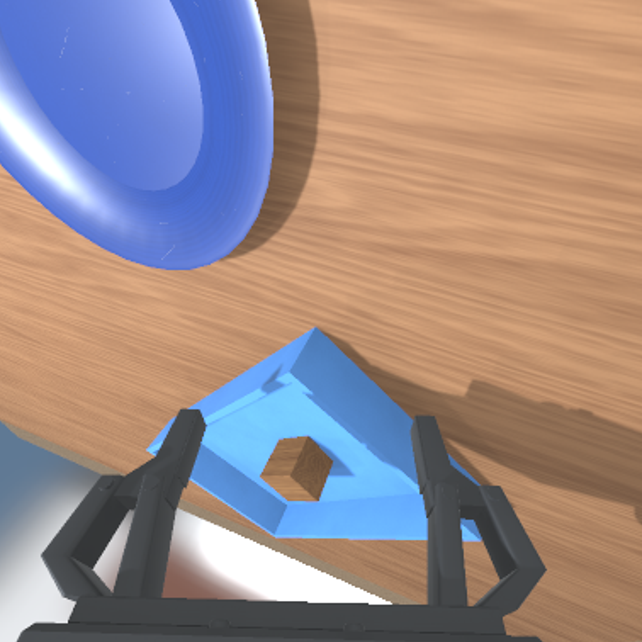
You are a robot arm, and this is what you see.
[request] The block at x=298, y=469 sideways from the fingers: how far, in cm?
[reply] Left 1.4 cm
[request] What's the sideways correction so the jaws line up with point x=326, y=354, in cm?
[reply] Right 0.6 cm
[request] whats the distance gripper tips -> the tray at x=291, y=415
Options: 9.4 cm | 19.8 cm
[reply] 9.4 cm
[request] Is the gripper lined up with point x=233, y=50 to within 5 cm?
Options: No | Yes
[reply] No
